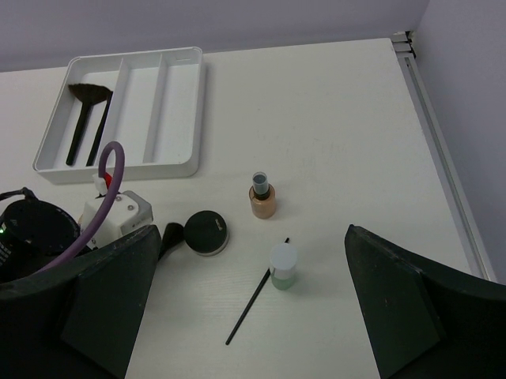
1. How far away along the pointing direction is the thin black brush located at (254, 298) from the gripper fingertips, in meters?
Around 0.080 m forward.
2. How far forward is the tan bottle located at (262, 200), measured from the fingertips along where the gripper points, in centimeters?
About 18.4 cm.
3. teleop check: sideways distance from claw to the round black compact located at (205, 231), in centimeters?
Roughly 6.4 cm left for the round black compact located at (205, 231).
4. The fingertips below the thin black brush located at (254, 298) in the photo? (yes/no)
No.
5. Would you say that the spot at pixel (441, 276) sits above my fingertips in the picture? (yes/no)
No.
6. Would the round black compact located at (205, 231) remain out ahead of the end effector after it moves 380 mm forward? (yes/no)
no
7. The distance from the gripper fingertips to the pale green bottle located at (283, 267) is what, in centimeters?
I'd put it at 18.5 cm.
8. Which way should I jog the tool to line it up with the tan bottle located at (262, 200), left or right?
Hmm, right.
